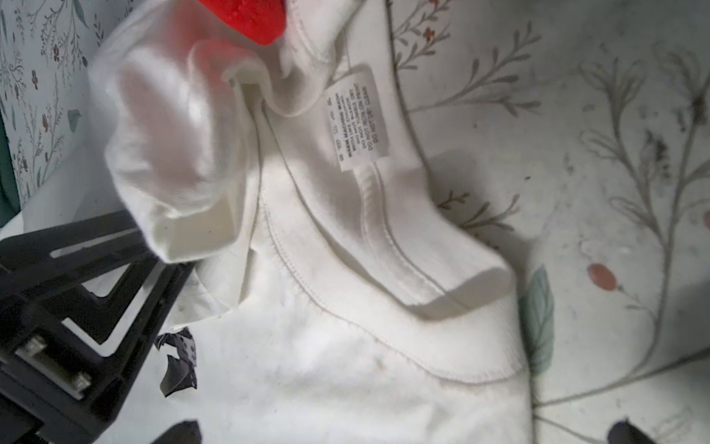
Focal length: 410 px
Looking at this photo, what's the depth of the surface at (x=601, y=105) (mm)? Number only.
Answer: 97
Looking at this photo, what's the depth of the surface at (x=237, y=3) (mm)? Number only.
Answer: 128
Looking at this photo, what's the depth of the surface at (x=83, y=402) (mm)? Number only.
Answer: 166
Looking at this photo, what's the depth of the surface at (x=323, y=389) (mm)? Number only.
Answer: 194
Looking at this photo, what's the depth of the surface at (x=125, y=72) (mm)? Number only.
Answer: 150
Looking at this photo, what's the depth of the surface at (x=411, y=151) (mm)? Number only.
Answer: 140
